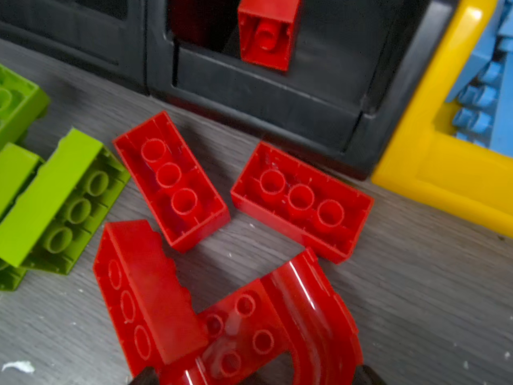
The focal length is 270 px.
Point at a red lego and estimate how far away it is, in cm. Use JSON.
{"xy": [287, 194], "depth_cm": 14.0}
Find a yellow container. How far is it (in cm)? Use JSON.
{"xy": [494, 180], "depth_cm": 11.3}
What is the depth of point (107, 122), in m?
0.174
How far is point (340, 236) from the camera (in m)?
0.133
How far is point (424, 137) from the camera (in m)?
0.111
